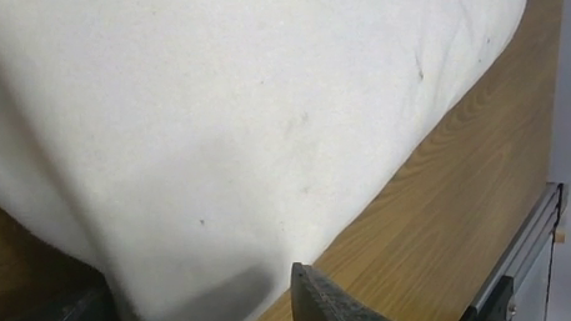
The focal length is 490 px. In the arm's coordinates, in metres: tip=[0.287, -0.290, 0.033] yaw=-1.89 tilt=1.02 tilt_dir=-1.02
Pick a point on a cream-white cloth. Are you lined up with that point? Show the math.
Cream-white cloth: at (183, 93)
Going straight down, the gripper lands at: (207, 272)
Offset right in the image ~ -0.013 m
Offset up in the image ~ 0.053 m
Image right, in the arm's axes = (cos(yaw), sin(yaw)) = (cos(-1.89), sin(-1.89)) = (-0.314, -0.949)
Image up, in the arm's axes = (-sin(yaw), cos(yaw)) = (0.949, -0.314)
Move = offset right * image right + offset up * image up = -0.013 * (-0.314, -0.949) + 0.053 * (0.949, -0.314) = (0.054, -0.004) m
Target = tip + move = (0.287, -0.290) + (0.054, -0.004) = (0.341, -0.294) m
Distance to move = sqrt(0.054**2 + (-0.004)**2) = 0.054 m
Lined up (within 0.02 m)? 0.054 >= 0.02, so no
